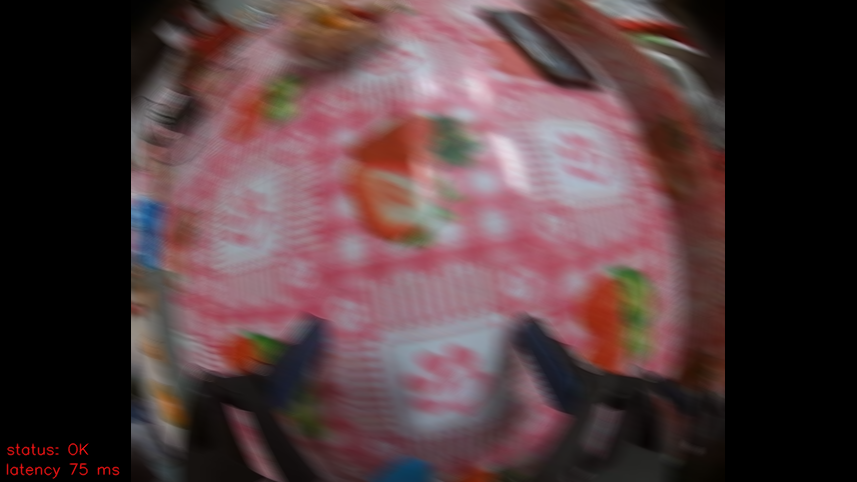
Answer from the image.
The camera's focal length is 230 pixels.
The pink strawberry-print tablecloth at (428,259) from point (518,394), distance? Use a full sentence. Measured point to point, the pink strawberry-print tablecloth at (428,259) and point (518,394) are 95 mm apart.
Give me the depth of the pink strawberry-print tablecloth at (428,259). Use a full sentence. From the lens, the pink strawberry-print tablecloth at (428,259) is about 118 mm away.
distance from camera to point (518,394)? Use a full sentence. In this image, the depth of point (518,394) is roughly 105 mm.
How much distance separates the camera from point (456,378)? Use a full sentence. Along the camera's viewing axis, point (456,378) is 108 mm out.
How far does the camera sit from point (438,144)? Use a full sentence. Measured from the camera, point (438,144) is 127 mm away.
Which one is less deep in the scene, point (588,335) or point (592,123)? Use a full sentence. Comparing point (588,335) with point (592,123), the nearer to the camera is point (588,335).
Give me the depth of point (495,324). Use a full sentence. The depth of point (495,324) is 112 mm.
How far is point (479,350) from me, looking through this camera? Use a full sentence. Judging by eye, point (479,350) is 110 mm from the camera.
